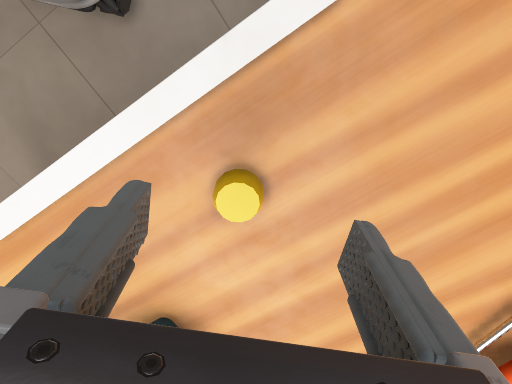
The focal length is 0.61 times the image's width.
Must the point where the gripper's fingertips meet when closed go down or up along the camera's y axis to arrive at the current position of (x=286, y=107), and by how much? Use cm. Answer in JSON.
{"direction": "up", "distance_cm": 8.3}

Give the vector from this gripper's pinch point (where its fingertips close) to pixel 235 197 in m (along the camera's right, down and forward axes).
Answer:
(-0.014, -0.012, 0.103)

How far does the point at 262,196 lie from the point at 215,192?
0.127 ft

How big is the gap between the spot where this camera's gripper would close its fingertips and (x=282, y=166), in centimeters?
12.5

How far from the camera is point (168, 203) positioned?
28.2cm

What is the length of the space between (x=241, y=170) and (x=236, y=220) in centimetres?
4.2

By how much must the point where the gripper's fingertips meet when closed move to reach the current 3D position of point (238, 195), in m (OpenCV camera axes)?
(-0.011, -0.014, 0.103)

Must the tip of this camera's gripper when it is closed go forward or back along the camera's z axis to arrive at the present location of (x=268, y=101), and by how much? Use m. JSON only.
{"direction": "forward", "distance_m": 0.095}

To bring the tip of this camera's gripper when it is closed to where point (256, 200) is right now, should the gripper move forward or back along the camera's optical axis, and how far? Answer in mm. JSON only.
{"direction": "forward", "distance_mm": 105}

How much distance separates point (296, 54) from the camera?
0.235 m

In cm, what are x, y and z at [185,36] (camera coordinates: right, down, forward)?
(-20.7, -45.6, 93.1)

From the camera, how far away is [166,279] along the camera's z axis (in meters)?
0.315

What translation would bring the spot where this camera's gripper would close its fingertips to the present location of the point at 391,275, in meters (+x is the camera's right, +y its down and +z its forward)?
(0.051, 0.013, -0.039)

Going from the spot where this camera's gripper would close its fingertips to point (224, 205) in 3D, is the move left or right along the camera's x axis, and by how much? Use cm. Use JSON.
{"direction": "left", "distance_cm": 2.3}

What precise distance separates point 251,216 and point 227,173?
41mm

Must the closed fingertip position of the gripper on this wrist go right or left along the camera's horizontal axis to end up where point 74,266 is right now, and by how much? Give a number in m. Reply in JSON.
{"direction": "left", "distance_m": 0.046}

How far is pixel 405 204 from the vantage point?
283mm

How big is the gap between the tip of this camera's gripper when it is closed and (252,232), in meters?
0.143

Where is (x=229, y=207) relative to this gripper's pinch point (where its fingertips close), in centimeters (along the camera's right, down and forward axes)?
(-1.9, -0.4, 10.7)

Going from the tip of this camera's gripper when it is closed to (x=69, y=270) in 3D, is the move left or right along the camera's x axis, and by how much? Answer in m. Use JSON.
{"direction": "left", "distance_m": 0.046}
